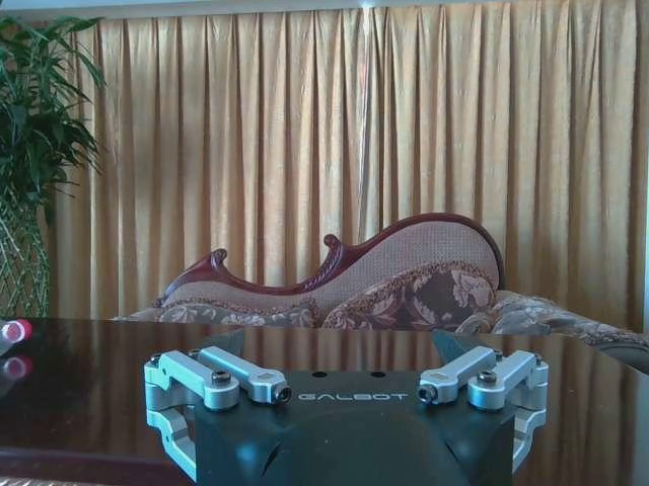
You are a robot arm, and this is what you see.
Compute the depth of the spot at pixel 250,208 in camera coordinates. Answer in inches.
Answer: Maybe 98.6in.
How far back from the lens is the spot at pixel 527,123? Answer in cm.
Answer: Roughly 234.3cm from the viewpoint.
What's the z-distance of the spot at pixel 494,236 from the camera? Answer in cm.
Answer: About 238.2cm from the camera.
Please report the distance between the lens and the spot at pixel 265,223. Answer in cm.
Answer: It's 250.5cm away.
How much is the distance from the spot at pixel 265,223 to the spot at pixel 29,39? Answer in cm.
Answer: The distance is about 154.9cm.
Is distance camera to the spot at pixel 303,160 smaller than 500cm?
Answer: Yes.
